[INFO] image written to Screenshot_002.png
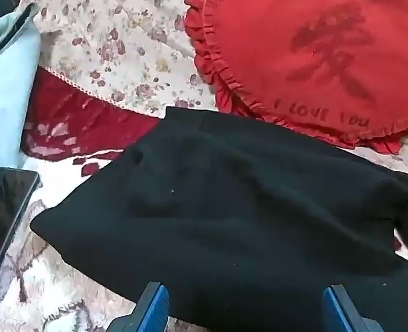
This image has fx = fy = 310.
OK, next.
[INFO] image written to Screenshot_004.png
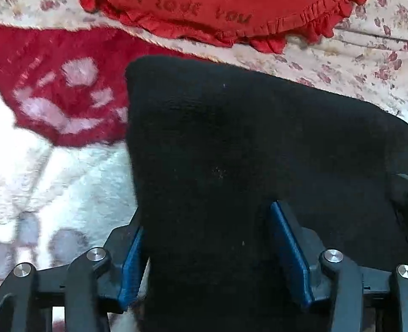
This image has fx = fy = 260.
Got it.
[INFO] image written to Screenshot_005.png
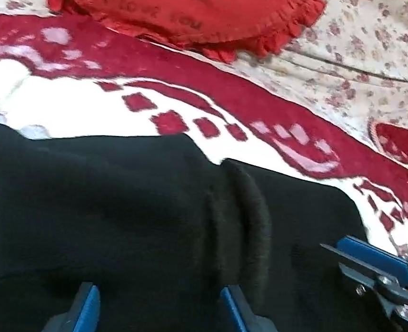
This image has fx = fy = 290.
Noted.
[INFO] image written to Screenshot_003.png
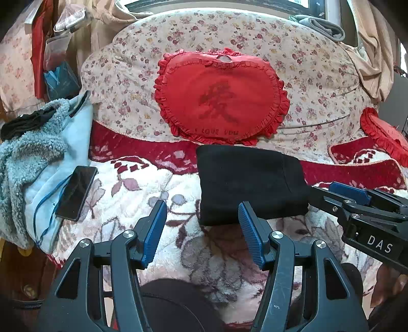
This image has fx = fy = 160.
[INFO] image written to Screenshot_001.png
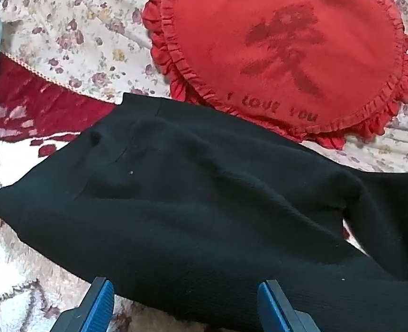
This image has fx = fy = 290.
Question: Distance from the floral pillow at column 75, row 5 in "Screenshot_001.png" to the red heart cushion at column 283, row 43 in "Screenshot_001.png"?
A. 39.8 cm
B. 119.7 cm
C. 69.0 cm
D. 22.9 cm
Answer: A.

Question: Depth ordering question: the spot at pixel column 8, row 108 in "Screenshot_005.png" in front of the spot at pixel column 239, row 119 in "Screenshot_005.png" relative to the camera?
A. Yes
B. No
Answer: A.

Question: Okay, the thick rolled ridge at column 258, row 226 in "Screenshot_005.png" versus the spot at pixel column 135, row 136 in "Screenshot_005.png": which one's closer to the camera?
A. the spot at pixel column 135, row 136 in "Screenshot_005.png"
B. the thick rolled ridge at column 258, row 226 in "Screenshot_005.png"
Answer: B.

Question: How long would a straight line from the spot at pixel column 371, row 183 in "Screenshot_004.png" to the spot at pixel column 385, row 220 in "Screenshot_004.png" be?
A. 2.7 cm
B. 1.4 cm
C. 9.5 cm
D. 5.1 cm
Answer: A.

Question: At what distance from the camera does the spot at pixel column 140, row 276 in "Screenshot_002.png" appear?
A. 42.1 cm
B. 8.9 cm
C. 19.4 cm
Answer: C.

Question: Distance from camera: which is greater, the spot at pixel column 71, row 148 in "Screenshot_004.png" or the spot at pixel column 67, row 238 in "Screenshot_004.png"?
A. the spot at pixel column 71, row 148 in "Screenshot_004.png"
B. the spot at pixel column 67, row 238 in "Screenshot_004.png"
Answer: A.

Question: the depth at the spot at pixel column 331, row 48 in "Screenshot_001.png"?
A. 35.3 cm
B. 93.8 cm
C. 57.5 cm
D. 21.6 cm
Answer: A.

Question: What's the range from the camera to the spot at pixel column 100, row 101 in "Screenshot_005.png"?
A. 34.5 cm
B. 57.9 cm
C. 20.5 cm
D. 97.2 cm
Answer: C.

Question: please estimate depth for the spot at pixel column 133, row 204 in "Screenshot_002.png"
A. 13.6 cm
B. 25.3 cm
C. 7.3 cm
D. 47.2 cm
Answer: B.

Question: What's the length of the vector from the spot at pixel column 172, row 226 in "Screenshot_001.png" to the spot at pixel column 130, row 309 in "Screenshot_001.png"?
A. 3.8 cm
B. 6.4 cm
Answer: B.

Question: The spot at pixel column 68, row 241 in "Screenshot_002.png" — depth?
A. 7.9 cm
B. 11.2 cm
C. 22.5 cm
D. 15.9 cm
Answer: C.

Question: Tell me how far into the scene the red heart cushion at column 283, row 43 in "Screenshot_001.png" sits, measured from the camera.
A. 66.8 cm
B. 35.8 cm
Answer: B.

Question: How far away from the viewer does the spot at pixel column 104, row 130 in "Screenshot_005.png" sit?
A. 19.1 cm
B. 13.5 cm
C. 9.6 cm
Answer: A.

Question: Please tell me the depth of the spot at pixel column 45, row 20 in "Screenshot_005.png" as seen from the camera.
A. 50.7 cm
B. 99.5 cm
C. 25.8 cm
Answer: C.

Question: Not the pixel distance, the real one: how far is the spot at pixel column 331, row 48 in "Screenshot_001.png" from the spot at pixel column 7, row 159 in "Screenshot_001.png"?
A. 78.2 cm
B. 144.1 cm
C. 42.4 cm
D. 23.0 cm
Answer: C.

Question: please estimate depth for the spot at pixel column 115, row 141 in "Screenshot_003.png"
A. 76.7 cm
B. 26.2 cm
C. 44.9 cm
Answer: C.

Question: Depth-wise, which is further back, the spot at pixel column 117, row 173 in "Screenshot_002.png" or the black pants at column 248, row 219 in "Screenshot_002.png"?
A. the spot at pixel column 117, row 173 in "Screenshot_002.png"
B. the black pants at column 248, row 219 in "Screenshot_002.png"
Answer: A.

